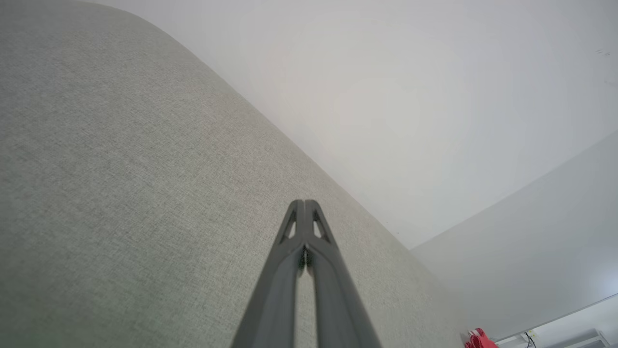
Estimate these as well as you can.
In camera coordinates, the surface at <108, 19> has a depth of 33 cm.
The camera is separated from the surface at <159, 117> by 26 cm.
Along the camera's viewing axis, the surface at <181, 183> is 22 cm out.
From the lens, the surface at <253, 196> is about 28 cm away.
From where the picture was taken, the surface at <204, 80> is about 39 cm away.
